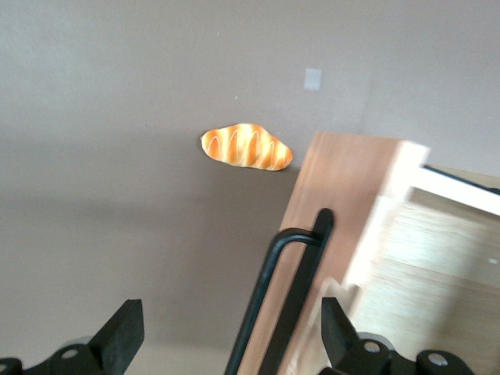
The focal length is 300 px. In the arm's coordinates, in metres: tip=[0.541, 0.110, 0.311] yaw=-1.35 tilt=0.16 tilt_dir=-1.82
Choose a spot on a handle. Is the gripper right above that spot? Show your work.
Handle: at (293, 290)
Where the gripper would land: (214, 179)
Gap right in the image ≈ 0.048 m
Gap up in the image ≈ -0.032 m
Image right, in the arm's axes = (cos(yaw), sin(yaw)) = (cos(-1.35), sin(-1.35)) = (0.219, -0.976)
Image up, in the arm's axes = (-sin(yaw), cos(yaw)) = (0.976, 0.219)
Move = gap right × image right + gap up × image up = 0.048 × (0.219, -0.976) + (-0.032) × (0.976, 0.219) = (-0.021, -0.054) m
New position = tip + move = (0.541, 0.110) + (-0.021, -0.054) = (0.520, 0.056) m
Distance to move = √((-0.021)² + (-0.054)²) = 0.058 m
Lined up (within 0.02 m)? 0.058 ≥ 0.02, so no
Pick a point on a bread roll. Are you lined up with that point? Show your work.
Bread roll: at (246, 148)
Where the gripper would land: (214, 179)
Gap right in the image ≈ 0.044 m
Gap up in the image ≈ 0.050 m
Image right, in the arm's axes = (cos(yaw), sin(yaw)) = (cos(-1.35), sin(-1.35)) = (0.219, -0.976)
Image up, in the arm's axes = (-sin(yaw), cos(yaw)) = (0.976, 0.219)
Move = gap right × image right + gap up × image up = 0.044 × (0.219, -0.976) + 0.050 × (0.976, 0.219) = (0.058, -0.032) m
New position = tip + move = (0.541, 0.110) + (0.058, -0.032) = (0.599, 0.078) m
Distance to move = √(0.058² + (-0.032)²) = 0.066 m
Lined up (within 0.02 m)? 0.066 ≥ 0.02, so no
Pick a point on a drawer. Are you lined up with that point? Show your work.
Drawer: at (437, 258)
Where the gripper would land: (214, 179)
Gap right in the image ≈ 0.216 m
Gap up in the image ≈ -0.050 m
Image right, in the arm's axes = (cos(yaw), sin(yaw)) = (cos(-1.35), sin(-1.35)) = (0.219, -0.976)
Image up, in the arm's axes = (-sin(yaw), cos(yaw)) = (0.976, 0.219)
Move = gap right × image right + gap up × image up = 0.216 × (0.219, -0.976) + (-0.050) × (0.976, 0.219) = (-0.001, -0.222) m
New position = tip + move = (0.541, 0.110) + (-0.001, -0.222) = (0.540, -0.112) m
Distance to move = √((-0.001)² + (-0.222)²) = 0.222 m
Lined up (within 0.02 m)? 0.222 ≥ 0.02, so no
